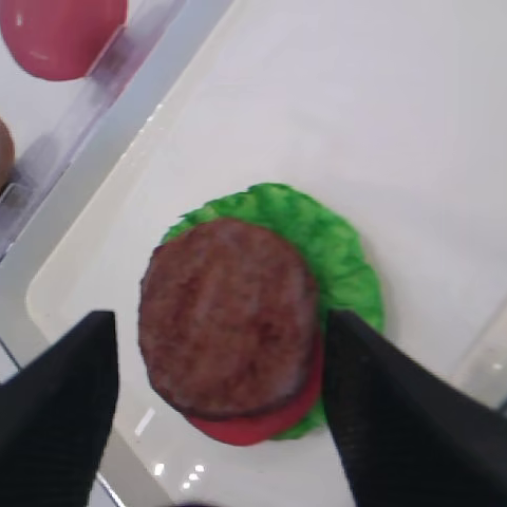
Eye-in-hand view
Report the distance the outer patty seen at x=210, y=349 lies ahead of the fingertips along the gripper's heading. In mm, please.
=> 92 millimetres
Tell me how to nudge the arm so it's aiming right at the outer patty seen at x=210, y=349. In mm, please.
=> 4 millimetres to the left; 64 millimetres down
